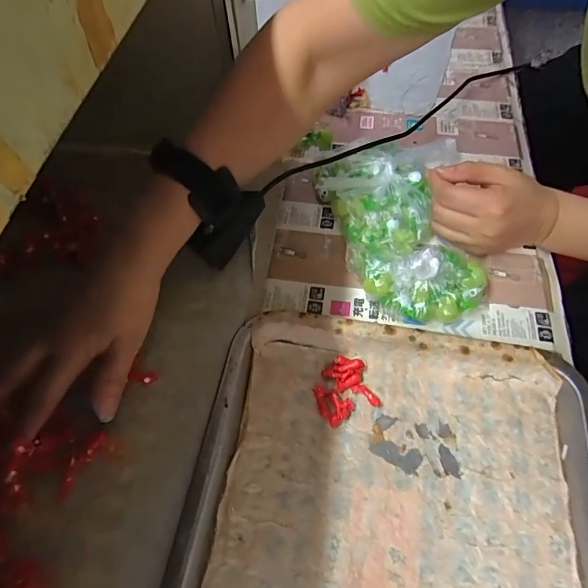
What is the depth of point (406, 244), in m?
0.348
